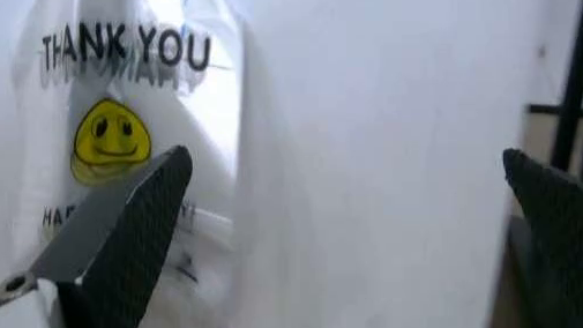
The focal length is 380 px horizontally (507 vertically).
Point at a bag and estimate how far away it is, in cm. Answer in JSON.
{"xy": [128, 58], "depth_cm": 41.7}
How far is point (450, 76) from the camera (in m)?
0.47
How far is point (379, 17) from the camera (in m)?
0.45
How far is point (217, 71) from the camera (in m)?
0.42
